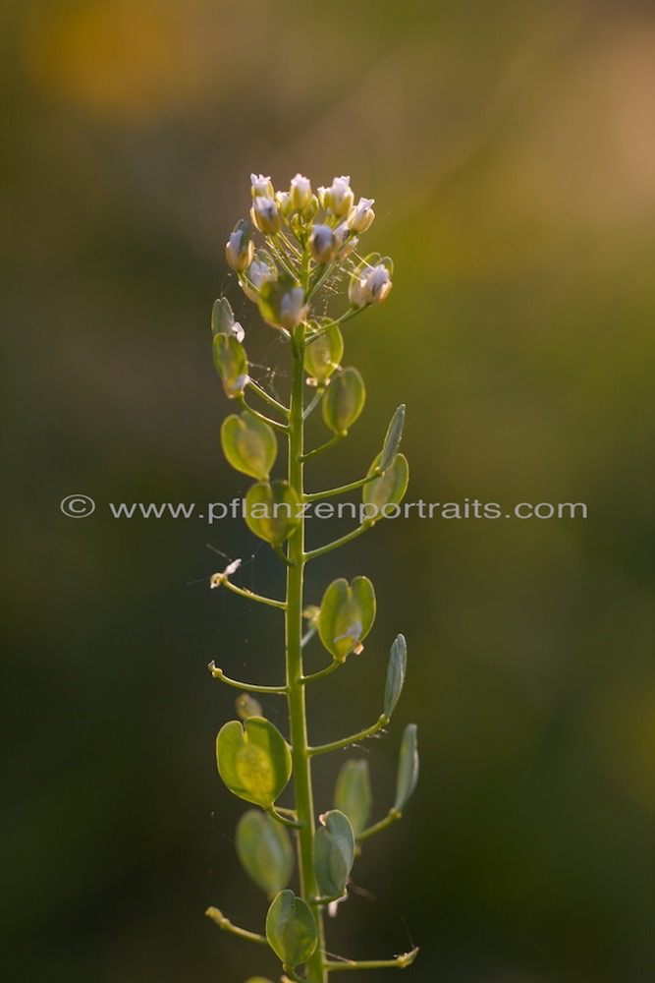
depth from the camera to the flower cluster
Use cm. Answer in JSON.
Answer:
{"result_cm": 14.2}
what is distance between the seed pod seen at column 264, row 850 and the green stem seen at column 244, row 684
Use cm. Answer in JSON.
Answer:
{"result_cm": 4.2}
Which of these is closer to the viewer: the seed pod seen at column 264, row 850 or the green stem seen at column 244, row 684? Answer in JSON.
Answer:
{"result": "green stem"}
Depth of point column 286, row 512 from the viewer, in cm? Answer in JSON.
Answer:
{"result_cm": 13.0}
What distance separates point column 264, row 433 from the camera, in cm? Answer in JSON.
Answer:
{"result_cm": 13.4}
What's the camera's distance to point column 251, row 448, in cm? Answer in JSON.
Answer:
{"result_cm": 13.4}
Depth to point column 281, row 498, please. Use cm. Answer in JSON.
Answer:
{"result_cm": 13.0}
